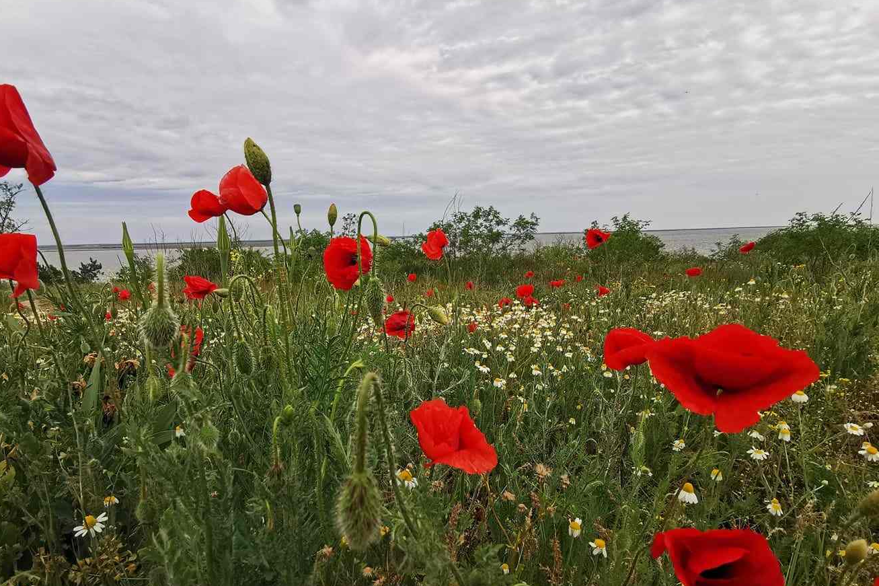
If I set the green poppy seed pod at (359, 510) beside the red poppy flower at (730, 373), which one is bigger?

The red poppy flower.

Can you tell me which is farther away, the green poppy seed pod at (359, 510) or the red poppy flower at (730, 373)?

The red poppy flower.

